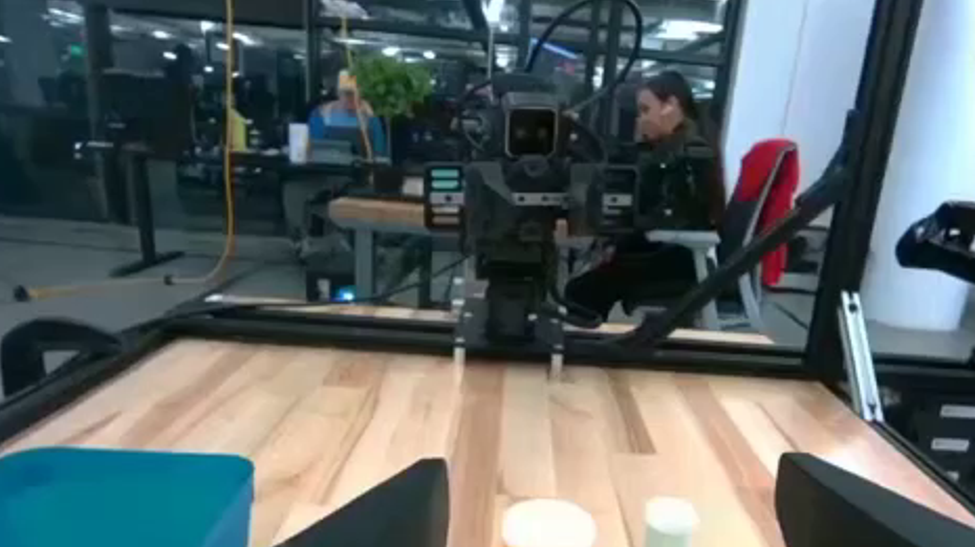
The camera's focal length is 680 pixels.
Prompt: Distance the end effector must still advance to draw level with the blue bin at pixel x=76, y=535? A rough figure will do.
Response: 0.22 meters.

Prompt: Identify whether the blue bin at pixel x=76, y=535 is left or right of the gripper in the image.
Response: Left.

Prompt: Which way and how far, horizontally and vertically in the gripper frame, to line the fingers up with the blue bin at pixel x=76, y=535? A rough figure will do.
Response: 0.27 meters left, 0.16 meters down.

